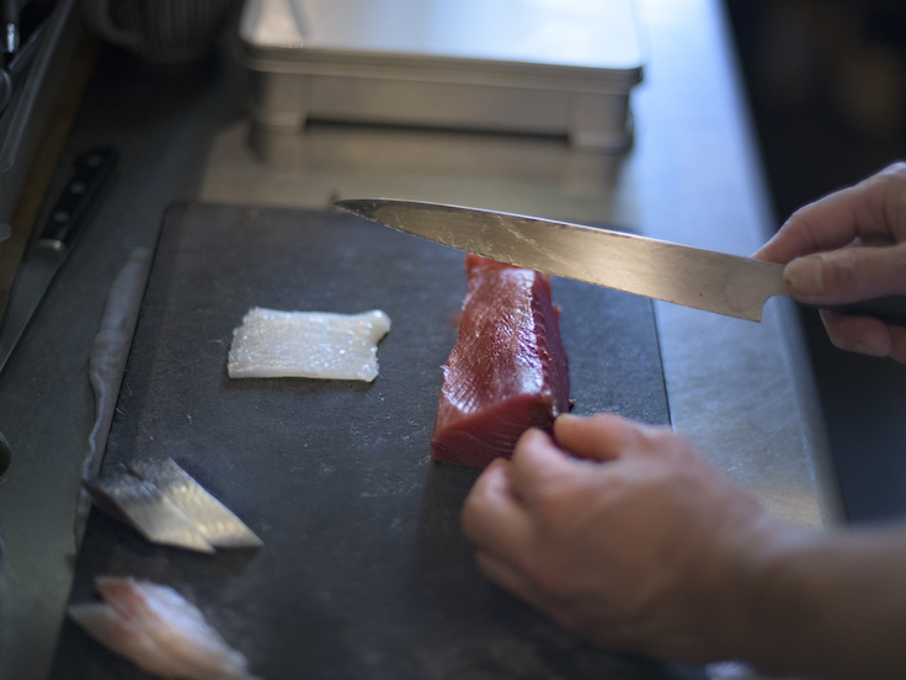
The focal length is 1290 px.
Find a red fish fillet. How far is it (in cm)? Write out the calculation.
Location: (501, 366)
Endpoints: (477, 467), (523, 270)
Span in pixels = √((523 - 477)² + (467 - 270)²) = 202 px
Real span ≈ 10.8 cm
Depth = focal length · real span / span in pixels = 1290 · 10.8 / 202 = 69.0 cm
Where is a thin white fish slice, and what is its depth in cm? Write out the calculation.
Location: (307, 345)
Endpoints: (230, 348), (388, 331)
Span in pixels = √((388 - 230)² + (348 - 331)²) = 159 px
Real span ≈ 8.9 cm
Depth = focal length · real span / span in pixels = 1290 · 8.9 / 159 = 72.2 cm
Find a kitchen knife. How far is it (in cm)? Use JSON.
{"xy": [621, 258], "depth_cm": 70.9}
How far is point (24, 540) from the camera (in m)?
0.646
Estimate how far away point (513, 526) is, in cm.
60.1
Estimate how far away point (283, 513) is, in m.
0.657
